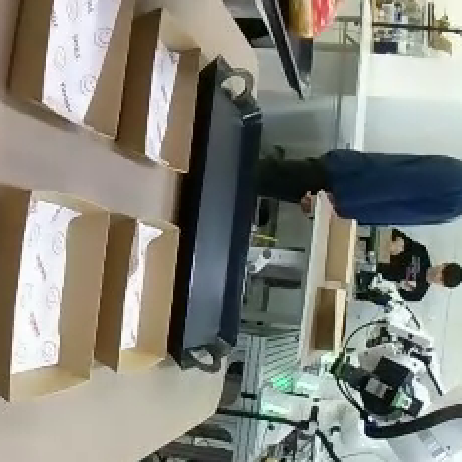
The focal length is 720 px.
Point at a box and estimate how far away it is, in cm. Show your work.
Location: (88, 228)
Edge pixels: (32, 397), (53, 193)
Apparent size = sqrt((53 - 32)**2 + (397 - 193)**2) = 205 px
Physical size ~ 15.5 cm
Distance = focal length * physical size / apparent size = 720 * 15.5 / 205 = 54.4 cm
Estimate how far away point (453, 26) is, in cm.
403.3
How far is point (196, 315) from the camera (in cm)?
96.1
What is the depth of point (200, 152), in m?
0.857
